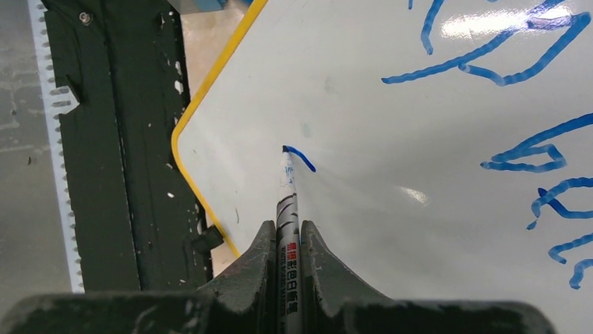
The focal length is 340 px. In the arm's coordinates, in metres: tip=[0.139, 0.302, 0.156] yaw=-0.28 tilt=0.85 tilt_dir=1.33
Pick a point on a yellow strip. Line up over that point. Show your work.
Yellow strip: pixel (208, 79)
Where the gripper would land: (302, 202)
Gap right in the picture ≈ -0.056 m
Gap up in the picture ≈ 0.082 m
Picture right, in the arm's axes = (cos(yaw), sin(yaw)) = (cos(-0.28), sin(-0.28)) = (0.961, -0.276)
Picture up, in the arm's axes = (-sin(yaw), cos(yaw)) = (0.276, 0.961)
Move = gap right * picture right + gap up * picture up = -0.056 * (0.961, -0.276) + 0.082 * (0.276, 0.961) = (-0.031, 0.094) m
Goal = tip + move = (0.139, 0.302) + (-0.031, 0.094) = (0.108, 0.396) m
Length of the move = sqrt((-0.031)^2 + 0.094^2) = 0.099 m
Lined up to begin with (within 0.02 m)? 0.099 >= 0.02, so no
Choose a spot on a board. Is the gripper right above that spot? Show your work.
Board: pixel (446, 97)
Where the gripper would land: (302, 202)
Gap right in the picture ≈ 0.059 m
Gap up in the picture ≈ 0.054 m
Picture right, in the arm's axes = (cos(yaw), sin(yaw)) = (cos(-0.28), sin(-0.28)) = (0.961, -0.276)
Picture up, in the arm's axes = (-sin(yaw), cos(yaw)) = (0.276, 0.961)
Move = gap right * picture right + gap up * picture up = 0.059 * (0.961, -0.276) + 0.054 * (0.276, 0.961) = (0.072, 0.036) m
Goal = tip + move = (0.139, 0.302) + (0.072, 0.036) = (0.211, 0.338) m
Length of the move = sqrt(0.072^2 + 0.036^2) = 0.080 m
Lined up (within 0.02 m)? 0.080 >= 0.02, so no
